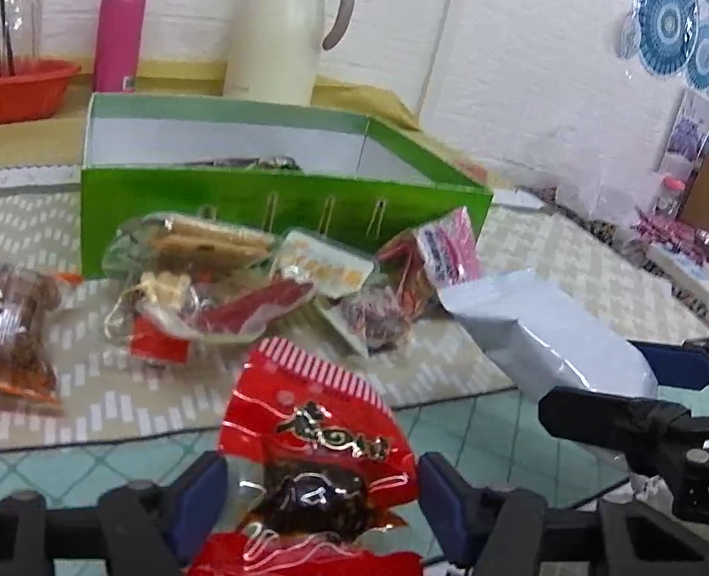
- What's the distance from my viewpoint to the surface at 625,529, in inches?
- 3.0 in.
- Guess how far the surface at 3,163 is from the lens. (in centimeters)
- 41.5 cm.
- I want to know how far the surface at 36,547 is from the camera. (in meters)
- 0.065 m.
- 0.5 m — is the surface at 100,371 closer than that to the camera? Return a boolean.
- True
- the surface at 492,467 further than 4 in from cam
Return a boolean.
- True
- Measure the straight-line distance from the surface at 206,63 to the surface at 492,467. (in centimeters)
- 73.4 cm.
